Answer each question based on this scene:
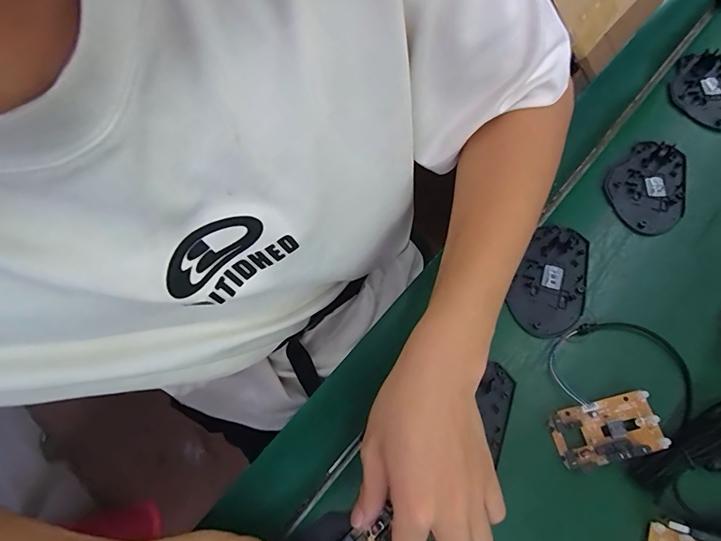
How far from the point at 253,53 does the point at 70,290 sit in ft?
0.433

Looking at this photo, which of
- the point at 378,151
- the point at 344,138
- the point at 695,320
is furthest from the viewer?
the point at 695,320

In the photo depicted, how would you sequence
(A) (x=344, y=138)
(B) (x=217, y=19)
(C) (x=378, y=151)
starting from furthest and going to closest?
(C) (x=378, y=151) → (A) (x=344, y=138) → (B) (x=217, y=19)

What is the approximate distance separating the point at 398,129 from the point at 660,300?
29.0 cm

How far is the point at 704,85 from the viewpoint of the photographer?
45.3cm

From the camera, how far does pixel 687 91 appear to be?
0.454m

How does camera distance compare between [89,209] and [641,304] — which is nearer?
[89,209]

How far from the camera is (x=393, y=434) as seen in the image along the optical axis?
0.877 feet

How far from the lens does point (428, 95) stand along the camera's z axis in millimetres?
274

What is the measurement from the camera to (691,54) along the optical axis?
18.42 inches

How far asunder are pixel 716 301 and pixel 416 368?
0.296m

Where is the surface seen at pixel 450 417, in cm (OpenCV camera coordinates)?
(5.8, 9.3, 26.4)

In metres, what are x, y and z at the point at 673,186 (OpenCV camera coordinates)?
(0.316, -0.085, 0.404)

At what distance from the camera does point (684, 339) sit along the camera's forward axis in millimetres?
346

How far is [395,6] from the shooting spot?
0.207m

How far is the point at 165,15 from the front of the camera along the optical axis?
0.506ft

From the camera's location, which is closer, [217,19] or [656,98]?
[217,19]

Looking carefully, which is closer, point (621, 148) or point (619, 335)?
point (619, 335)

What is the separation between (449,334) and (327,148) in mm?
141

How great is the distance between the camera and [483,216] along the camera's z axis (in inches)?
11.44

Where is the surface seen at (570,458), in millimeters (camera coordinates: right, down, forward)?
(162, 144, 312)

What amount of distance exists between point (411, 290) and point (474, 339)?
102 millimetres

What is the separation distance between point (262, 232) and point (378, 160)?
90mm
